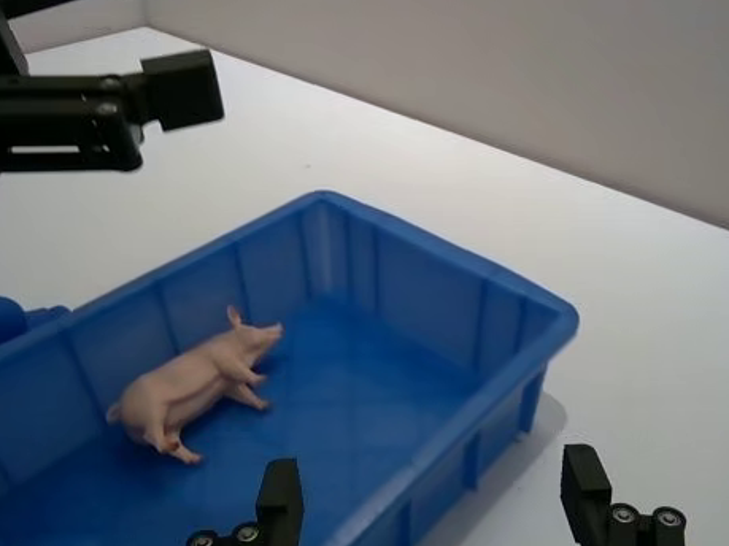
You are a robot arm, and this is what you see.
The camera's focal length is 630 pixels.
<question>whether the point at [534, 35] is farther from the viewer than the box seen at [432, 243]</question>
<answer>yes</answer>
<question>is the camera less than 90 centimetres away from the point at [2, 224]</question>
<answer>yes</answer>
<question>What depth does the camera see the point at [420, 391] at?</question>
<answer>33.8 centimetres</answer>
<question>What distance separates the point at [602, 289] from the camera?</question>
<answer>41.1 centimetres</answer>
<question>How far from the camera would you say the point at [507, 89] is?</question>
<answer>55.7 centimetres</answer>
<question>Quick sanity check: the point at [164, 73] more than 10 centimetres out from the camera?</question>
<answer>yes</answer>
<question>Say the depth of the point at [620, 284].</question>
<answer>41.3 centimetres</answer>
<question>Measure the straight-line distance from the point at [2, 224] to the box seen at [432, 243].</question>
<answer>34.1 centimetres</answer>
